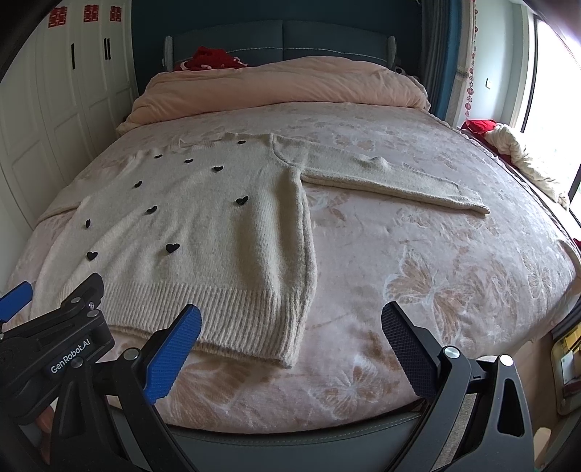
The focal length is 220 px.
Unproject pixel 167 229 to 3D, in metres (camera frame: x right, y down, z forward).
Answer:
(-0.185, -0.021, 0.299)

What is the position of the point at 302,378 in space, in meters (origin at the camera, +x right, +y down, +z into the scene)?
(0.009, 0.123, 0.181)

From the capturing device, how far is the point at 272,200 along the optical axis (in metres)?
0.341

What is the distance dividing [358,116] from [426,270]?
0.802 m

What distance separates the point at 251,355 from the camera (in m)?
0.181

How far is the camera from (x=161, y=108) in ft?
2.553

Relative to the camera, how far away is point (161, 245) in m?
0.277

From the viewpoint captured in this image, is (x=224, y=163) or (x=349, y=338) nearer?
(x=349, y=338)

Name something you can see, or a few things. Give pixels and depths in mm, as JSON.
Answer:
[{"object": "pink butterfly-patterned blanket", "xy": [418, 254], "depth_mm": 280}]

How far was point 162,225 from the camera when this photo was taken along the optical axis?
306 mm

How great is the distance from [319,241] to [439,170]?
461 mm

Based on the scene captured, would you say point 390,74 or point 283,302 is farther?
point 390,74

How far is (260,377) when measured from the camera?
180mm

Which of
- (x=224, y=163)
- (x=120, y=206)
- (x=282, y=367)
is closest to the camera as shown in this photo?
(x=282, y=367)

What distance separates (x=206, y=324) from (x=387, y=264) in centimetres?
22.2

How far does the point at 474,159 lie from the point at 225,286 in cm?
96.1

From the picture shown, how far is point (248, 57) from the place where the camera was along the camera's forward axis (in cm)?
127.6

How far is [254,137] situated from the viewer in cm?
53.6
